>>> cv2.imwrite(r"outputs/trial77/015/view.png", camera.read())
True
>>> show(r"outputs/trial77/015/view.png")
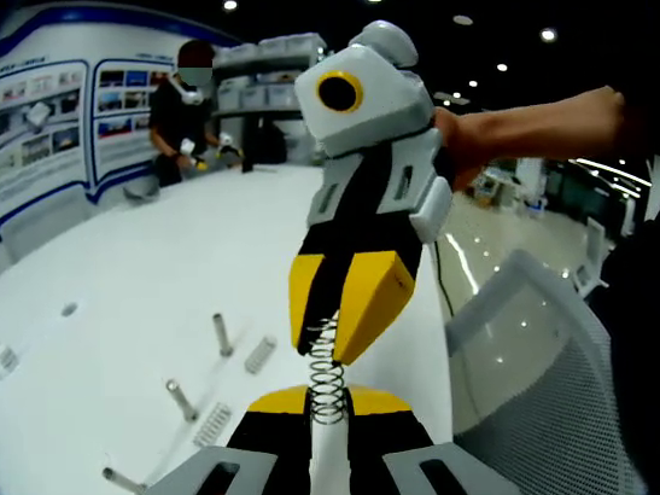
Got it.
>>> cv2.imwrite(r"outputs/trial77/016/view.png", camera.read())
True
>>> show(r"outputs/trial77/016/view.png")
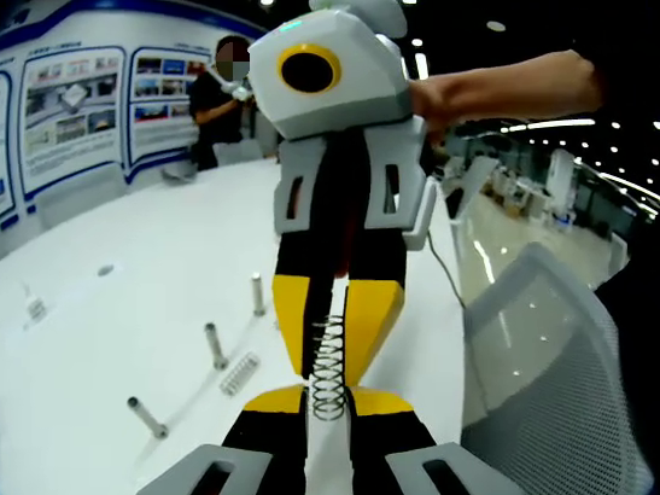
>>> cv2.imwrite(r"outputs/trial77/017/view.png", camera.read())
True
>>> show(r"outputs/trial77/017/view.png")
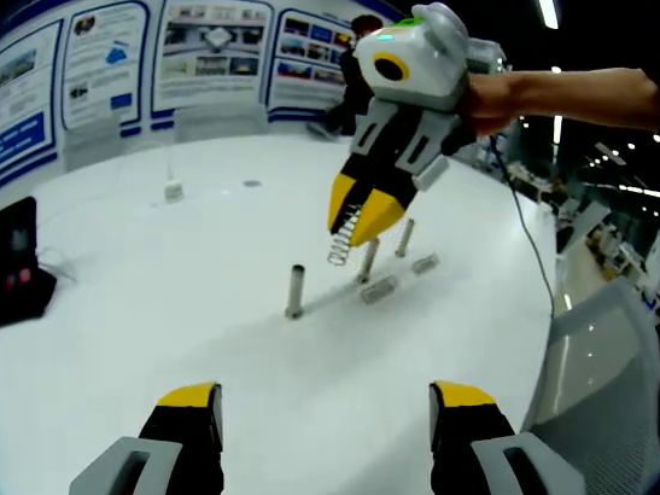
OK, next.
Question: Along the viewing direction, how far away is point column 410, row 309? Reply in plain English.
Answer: In this image, the depth of point column 410, row 309 is roughly 0.278 meters.

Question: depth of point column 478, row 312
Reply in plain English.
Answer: The camera sees point column 478, row 312 at a depth of 0.293 meters.

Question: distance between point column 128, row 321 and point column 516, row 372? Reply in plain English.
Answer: In the real scene, point column 128, row 321 and point column 516, row 372 are separated by 0.427 meters, point to point.

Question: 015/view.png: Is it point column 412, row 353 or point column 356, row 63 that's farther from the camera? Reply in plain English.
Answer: Comparing how far point column 412, row 353 and point column 356, row 63 are from the camera, the farther is point column 412, row 353.

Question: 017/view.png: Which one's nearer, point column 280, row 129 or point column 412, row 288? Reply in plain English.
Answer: Between point column 412, row 288 and point column 280, row 129, the nearer to the camera turns out to be point column 412, row 288.

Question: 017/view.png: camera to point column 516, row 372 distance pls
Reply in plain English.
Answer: The camera is separated from point column 516, row 372 by 0.212 meters.

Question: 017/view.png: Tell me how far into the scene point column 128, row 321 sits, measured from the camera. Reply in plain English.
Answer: The distance between the lens and point column 128, row 321 is 0.189 meters.

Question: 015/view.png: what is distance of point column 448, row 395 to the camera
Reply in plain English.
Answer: Seen from the camera, point column 448, row 395 lies at a depth of 0.232 meters.

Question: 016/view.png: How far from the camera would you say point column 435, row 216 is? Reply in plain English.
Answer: Seen from the camera, point column 435, row 216 lies at a depth of 0.790 meters.

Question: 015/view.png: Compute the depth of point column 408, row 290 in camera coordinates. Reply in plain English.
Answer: As far as I can tell, point column 408, row 290 is 0.108 meters from the camera.

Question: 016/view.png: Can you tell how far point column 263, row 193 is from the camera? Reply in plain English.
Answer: The depth of point column 263, row 193 is 0.831 meters.

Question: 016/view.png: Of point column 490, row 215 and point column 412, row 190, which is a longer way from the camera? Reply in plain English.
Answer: Looking at point column 490, row 215 and point column 412, row 190, the one further back is point column 490, row 215.

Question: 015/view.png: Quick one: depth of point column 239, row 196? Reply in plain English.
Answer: Point column 239, row 196 has a depth from the camera of 0.902 meters.

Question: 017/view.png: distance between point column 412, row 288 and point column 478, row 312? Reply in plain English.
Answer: The estimated distance from point column 478, row 312 to point column 412, row 288 is 0.099 meters.

